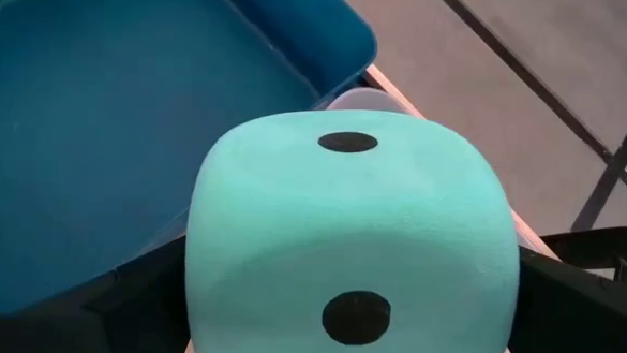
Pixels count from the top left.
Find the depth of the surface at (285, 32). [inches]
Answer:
8.9 inches
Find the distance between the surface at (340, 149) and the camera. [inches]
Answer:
3.5 inches
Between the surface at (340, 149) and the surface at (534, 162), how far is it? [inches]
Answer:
64.3 inches
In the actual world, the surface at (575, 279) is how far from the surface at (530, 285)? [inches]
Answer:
0.4 inches
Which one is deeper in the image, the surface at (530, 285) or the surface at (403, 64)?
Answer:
the surface at (403, 64)
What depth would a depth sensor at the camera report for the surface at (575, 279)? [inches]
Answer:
2.9 inches
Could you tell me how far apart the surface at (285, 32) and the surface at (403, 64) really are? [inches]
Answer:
50.7 inches
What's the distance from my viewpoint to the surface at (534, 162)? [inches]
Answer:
56.9 inches
